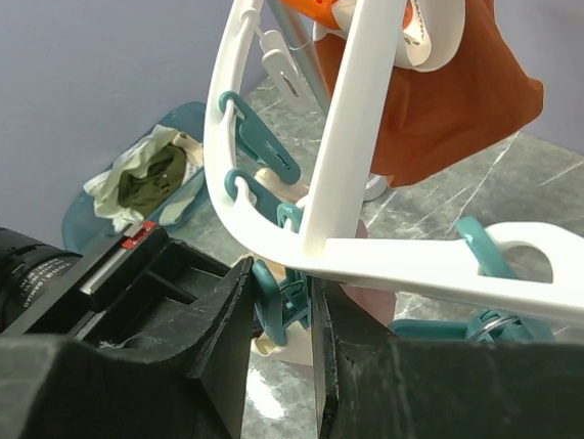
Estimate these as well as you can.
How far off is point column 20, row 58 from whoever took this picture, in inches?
approximately 26.0 in
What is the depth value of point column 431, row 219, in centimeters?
approximately 52.6 cm
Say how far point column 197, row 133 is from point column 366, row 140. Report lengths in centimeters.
approximately 76.9 cm
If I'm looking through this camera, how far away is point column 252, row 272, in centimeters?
approximately 13.2 cm
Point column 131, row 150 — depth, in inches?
approximately 32.2 in
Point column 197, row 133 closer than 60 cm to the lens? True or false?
false
